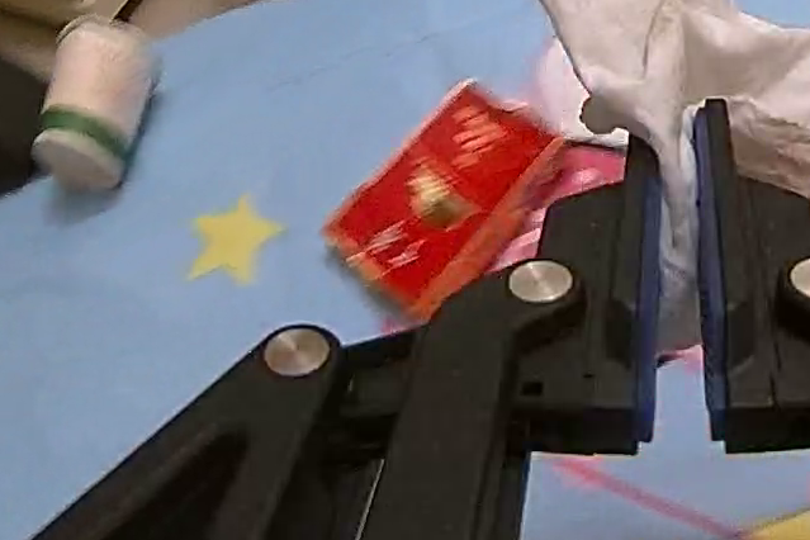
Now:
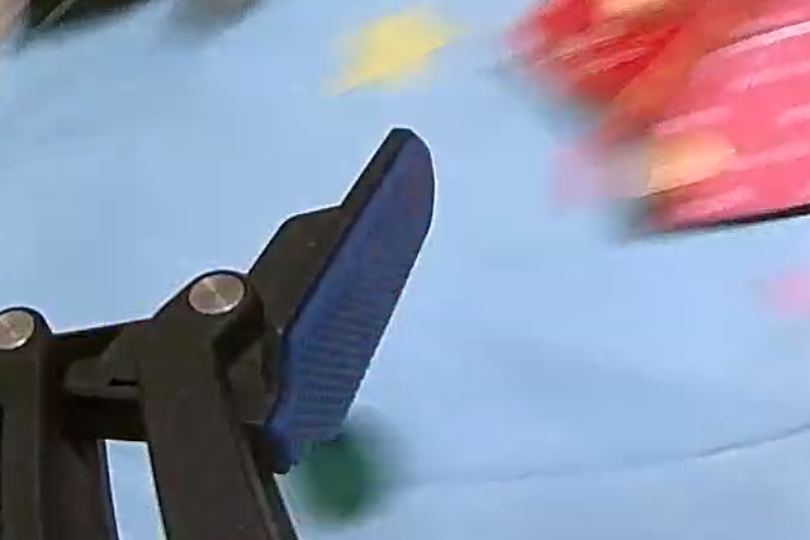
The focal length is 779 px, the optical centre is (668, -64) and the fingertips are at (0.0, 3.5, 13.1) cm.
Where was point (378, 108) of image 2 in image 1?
[226, 294]
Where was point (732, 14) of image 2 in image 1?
[530, 203]
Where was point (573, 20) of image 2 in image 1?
[386, 214]
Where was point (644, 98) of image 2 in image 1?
[448, 289]
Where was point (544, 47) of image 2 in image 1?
[362, 239]
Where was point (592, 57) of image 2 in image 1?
[402, 250]
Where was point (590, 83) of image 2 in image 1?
[400, 275]
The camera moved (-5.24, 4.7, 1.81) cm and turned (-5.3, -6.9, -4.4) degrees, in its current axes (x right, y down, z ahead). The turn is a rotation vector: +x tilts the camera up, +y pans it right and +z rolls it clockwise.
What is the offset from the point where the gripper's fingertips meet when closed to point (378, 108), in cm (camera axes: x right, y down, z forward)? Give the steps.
Same point in image 1: (226, 294)
Lens distortion: too large to triangulate
Depth by eye ≈ 28.8 cm
Right of the camera ≈ -11.5 cm
Down from the camera ≈ 6.8 cm
Offset = (right, down, depth) - fingertips = (-11.5, 6.8, 28.8) - (0.0, 3.5, 13.1) = (-11.5, 3.3, 15.7) cm
Between the fingers? no
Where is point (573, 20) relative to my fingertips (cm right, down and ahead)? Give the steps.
Same point in image 1: (386, 214)
Lens distortion: too large to triangulate
Depth by eye ≈ 29.0 cm
Right of the camera = (x - centre x) · depth / focal length = (573 - 668) · 29.0 / 779 = -3.5 cm
Down from the camera = (y - centre y) · depth / focal length = (20 - (-64)) · 29.0 / 779 = 3.1 cm
Offset = (right, down, depth) - fingertips = (-3.5, 3.1, 29.0) - (0.0, 3.5, 13.1) = (-3.5, -0.4, 15.9) cm
Between the fingers? no
